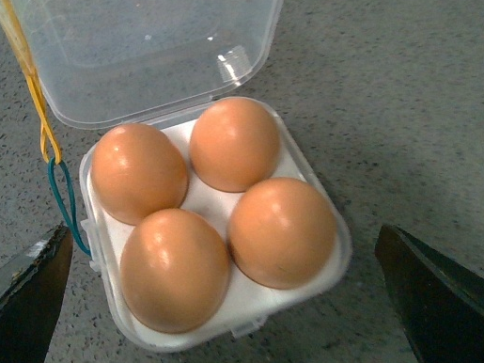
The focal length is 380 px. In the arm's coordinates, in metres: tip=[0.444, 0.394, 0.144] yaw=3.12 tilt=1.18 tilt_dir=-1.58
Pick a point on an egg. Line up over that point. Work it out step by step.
Egg: pixel (173, 268)
Going straight down, the gripper lands at: (210, 280)
Gap right in the image ≈ -0.012 m
Gap up in the image ≈ 0.003 m
Image right, in the arm's axes = (cos(yaw), sin(yaw)) = (cos(3.12), sin(3.12)) = (-1.000, 0.022)
Image up, in the arm's axes = (-sin(yaw), cos(yaw)) = (-0.022, -1.000)
Move = gap right × image right + gap up × image up = -0.012 × (-1.000, 0.022) + 0.003 × (-0.022, -1.000) = (0.012, -0.003) m
Goal = tip + move = (0.444, 0.394) + (0.012, -0.003) = (0.456, 0.391) m
Distance to move = √(0.012² + (-0.003)²) = 0.012 m
Lined up before the move (within 0.02 m)? 0.012 < 0.02, so yes
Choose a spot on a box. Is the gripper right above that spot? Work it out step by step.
Box: pixel (197, 333)
Going straight down, the gripper lands at: (210, 280)
Gap right in the image ≈ -0.004 m
Gap up in the image ≈ -0.012 m
Image right, in the arm's axes = (cos(yaw), sin(yaw)) = (cos(3.12), sin(3.12)) = (-1.000, 0.022)
Image up, in the arm's axes = (-sin(yaw), cos(yaw)) = (-0.022, -1.000)
Move = gap right × image right + gap up × image up = -0.004 × (-1.000, 0.022) + (-0.012) × (-0.022, -1.000) = (0.004, 0.012) m
Goal = tip + move = (0.444, 0.394) + (0.004, 0.012) = (0.448, 0.406) m
Distance to move = √(0.004² + 0.012²) = 0.013 m
Lined up (within 0.02 m)? 0.013 < 0.02, so yes
